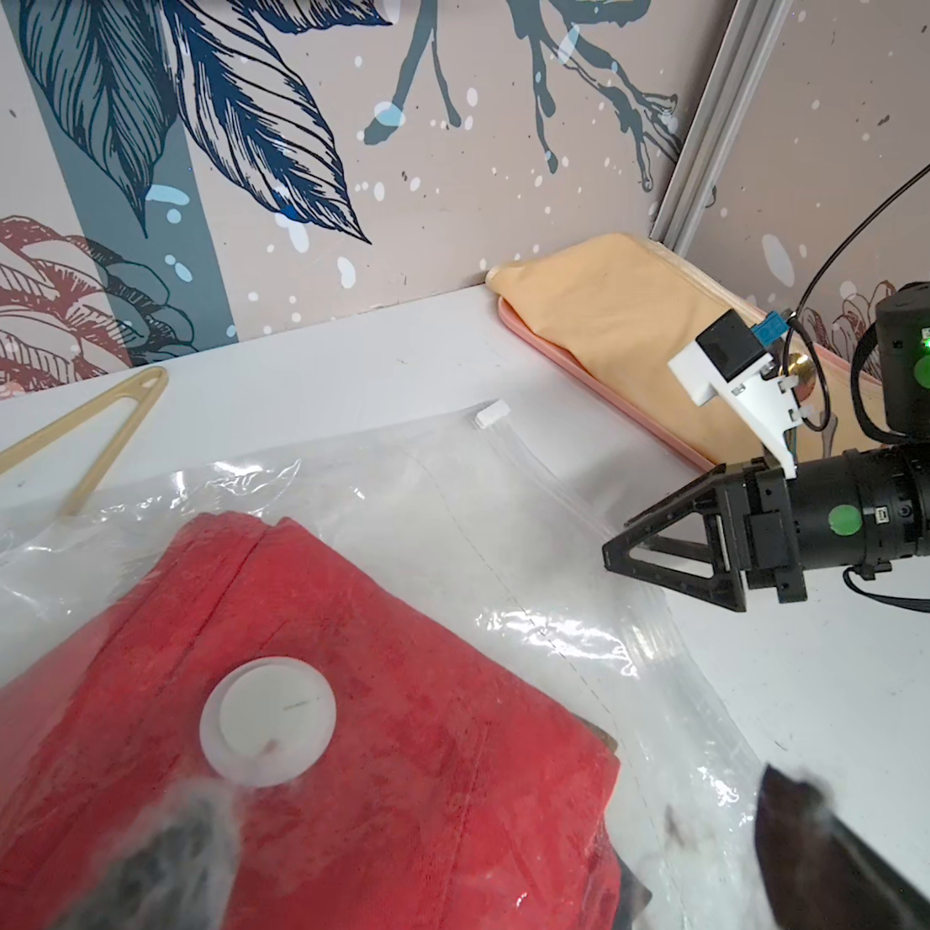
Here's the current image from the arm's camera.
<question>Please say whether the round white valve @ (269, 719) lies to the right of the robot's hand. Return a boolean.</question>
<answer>False</answer>
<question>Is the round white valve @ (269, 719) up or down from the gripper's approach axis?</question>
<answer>down</answer>
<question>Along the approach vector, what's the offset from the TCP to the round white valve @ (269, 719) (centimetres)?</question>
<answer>11.0</answer>
